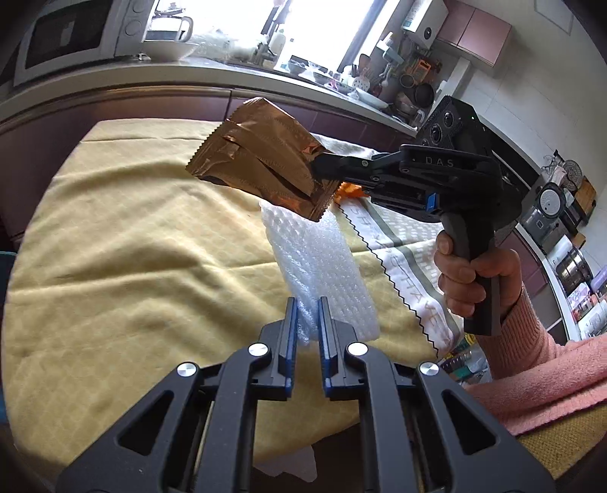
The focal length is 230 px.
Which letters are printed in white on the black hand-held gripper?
DAS
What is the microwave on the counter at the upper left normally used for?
It is normally used for heating or cooking food.
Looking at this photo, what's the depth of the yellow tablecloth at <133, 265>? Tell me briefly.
Approximately 13.2 centimetres.
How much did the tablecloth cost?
The photo can't show what the tablecloth cost, so I can't tell.
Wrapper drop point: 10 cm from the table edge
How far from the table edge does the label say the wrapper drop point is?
The label says the drop point is 10 cm from the table edge.
